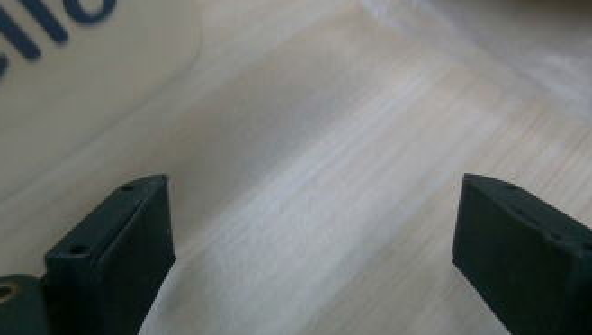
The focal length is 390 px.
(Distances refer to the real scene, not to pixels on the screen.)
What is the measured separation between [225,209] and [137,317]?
0.053m

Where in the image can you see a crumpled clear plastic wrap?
[571,54]

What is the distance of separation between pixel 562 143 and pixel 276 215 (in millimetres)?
106

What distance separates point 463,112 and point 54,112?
0.455 feet

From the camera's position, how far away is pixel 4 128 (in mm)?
103

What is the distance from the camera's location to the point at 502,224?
78 millimetres

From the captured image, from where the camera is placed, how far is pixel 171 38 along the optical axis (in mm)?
130

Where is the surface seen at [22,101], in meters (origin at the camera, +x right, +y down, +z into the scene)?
(-0.074, -0.018, 0.102)

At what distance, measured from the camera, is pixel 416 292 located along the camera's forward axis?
0.114 meters

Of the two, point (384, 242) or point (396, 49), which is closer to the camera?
point (384, 242)

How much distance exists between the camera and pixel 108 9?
104 millimetres

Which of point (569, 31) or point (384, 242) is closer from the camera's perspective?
point (384, 242)

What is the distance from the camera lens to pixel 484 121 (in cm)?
14.6

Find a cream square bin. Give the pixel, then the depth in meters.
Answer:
(38, 72), 0.100 meters

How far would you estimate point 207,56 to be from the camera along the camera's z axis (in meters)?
0.154

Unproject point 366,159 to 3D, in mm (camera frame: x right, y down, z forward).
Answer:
(24, -3, 136)

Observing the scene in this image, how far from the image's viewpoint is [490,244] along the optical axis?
8.2 cm

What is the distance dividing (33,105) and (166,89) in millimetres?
49
